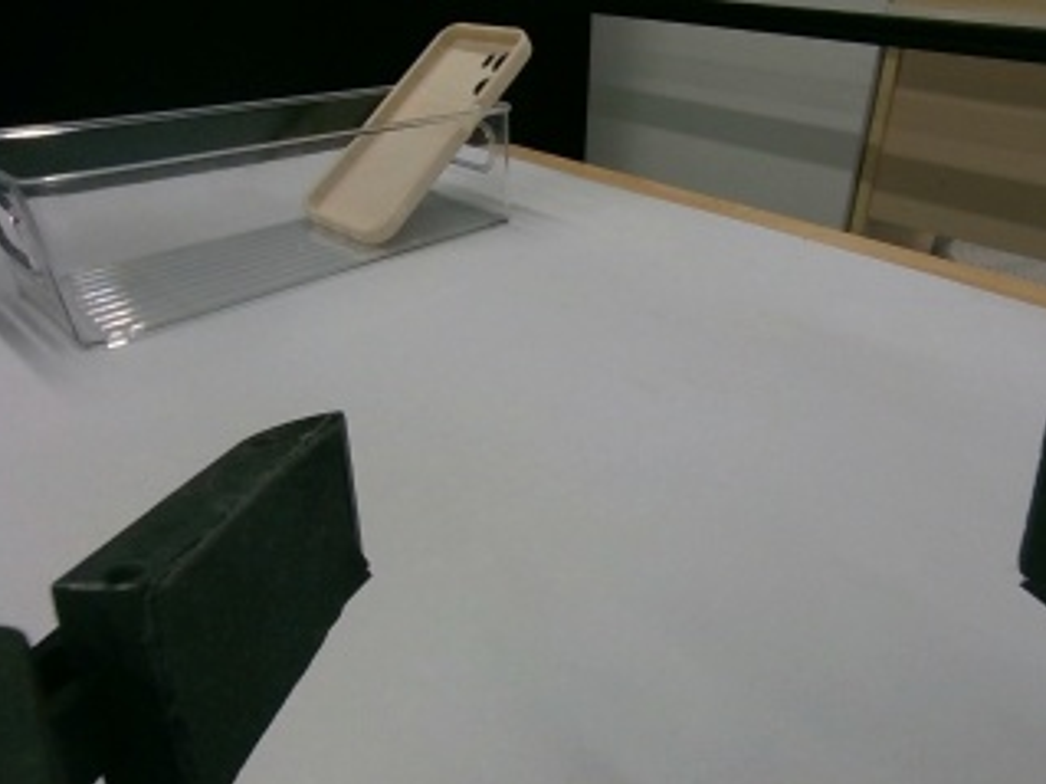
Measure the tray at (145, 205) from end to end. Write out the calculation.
Real size ≈ 25.7 cm
Opposite edges: (2, 243), (504, 188)
Size in the image = √((504 − 2)² + (243 − 188)²) = 505 px
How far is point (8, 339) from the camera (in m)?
0.314
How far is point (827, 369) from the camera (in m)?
0.319
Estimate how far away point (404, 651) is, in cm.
18.5
